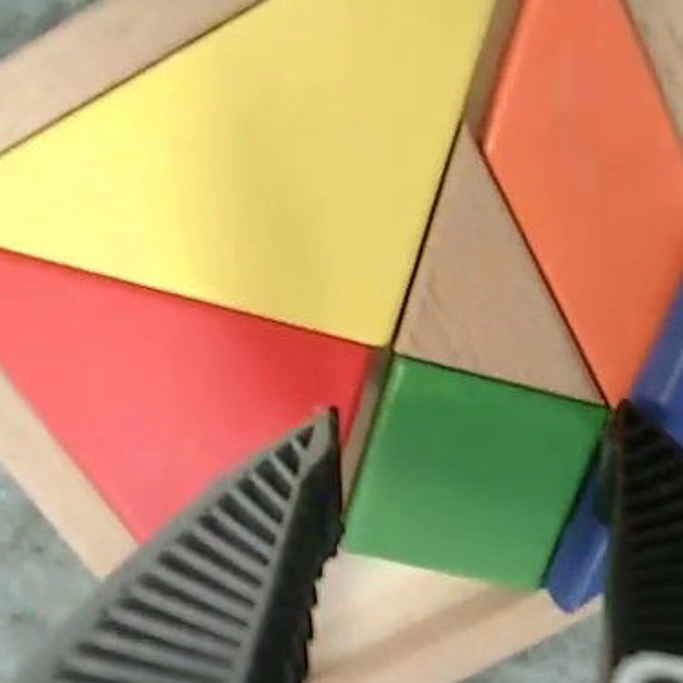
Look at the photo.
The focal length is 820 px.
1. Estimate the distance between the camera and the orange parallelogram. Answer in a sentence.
Measured from the camera, the orange parallelogram is 10.9 cm away.
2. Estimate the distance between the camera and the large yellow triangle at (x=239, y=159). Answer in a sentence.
Measured from the camera, the large yellow triangle at (x=239, y=159) is 10.8 cm away.
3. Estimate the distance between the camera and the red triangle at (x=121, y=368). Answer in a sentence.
Measured from the camera, the red triangle at (x=121, y=368) is 11.8 cm away.
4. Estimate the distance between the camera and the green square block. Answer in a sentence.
Measured from the camera, the green square block is 12.4 cm away.
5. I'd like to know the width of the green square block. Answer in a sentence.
The span of the green square block from edge to edge is 3.2 cm.
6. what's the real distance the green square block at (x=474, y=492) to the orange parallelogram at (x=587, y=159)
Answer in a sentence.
The orange parallelogram lies at a distance from the green square block of about 5.1 cm.
